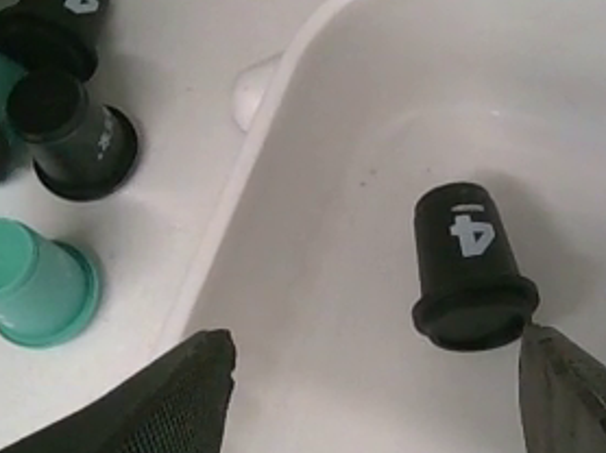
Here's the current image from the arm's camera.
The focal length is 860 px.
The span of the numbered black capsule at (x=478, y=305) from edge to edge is 2.8 cm.
